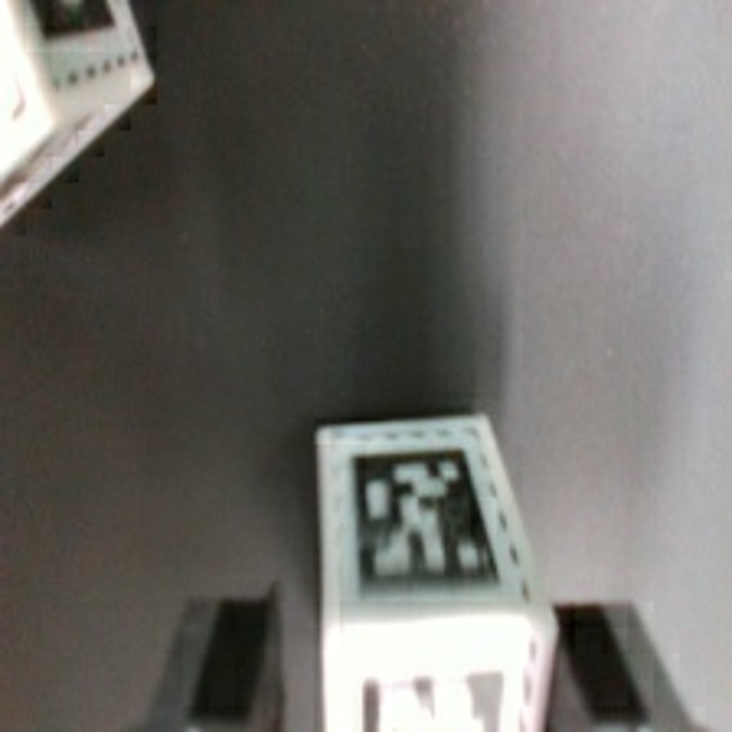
How far away does pixel (580, 223) sit from the point where this was shot? Roughly is fine.
Answer:
91 mm.
Tell me the distance between pixel (374, 459) and pixel (580, 223). Roughly is fine.
Answer:
44 mm.
What's the z-distance of pixel (102, 361) from the camera? Roughly is fine.
Answer:
92 mm.
Guess how far pixel (40, 419) is from the lens. Roughly is fine.
Answer:
94 mm.
what is distance between pixel (468, 214) and pixel (671, 419)
Roughly is fine.
Answer:
48 mm.
Compute the norm of the vector from pixel (40, 419) to pixel (102, 361). Roughly is fine.
Answer:
14 mm.
Where along the depth axis is pixel (468, 214), counting from the camera? Roughly is fine.
Answer:
90 mm.
Answer this for the image: pixel (645, 576) closer to the camera than pixel (374, 459)? Return a boolean.
Answer:
False
